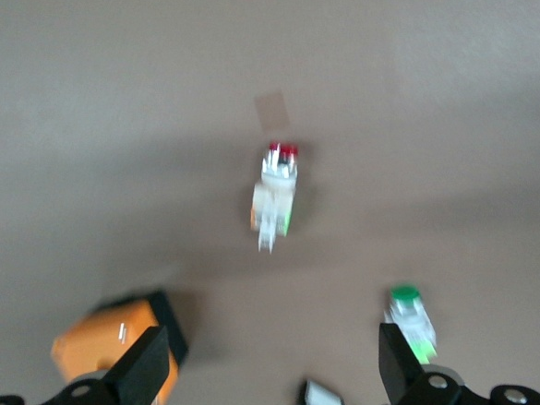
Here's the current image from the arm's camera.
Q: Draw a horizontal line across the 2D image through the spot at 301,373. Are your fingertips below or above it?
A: above
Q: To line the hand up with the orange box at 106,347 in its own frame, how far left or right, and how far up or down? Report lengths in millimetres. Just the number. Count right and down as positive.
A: (-141, +66)
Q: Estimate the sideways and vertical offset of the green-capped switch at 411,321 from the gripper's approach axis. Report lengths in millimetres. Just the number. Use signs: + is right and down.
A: (+107, +57)
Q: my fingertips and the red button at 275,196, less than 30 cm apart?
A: yes
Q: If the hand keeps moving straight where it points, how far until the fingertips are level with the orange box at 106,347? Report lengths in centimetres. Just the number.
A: 11.0
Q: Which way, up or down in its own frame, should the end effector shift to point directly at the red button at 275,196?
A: up
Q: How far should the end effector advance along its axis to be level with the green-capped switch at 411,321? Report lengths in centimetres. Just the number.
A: 13.8
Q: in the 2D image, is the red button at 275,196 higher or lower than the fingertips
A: higher
